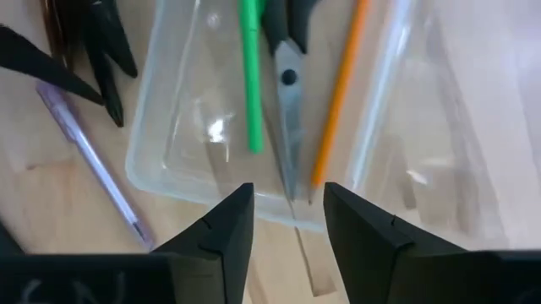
> Is it accurate to tell a viewer of this photo that the orange pencil at 343,93 sits on the left side of the green pen at 249,76?
No
> Sweeping your eyes across the image from right to left, which do you reach first, the orange pencil at 343,93 or the green pen at 249,76?
The orange pencil
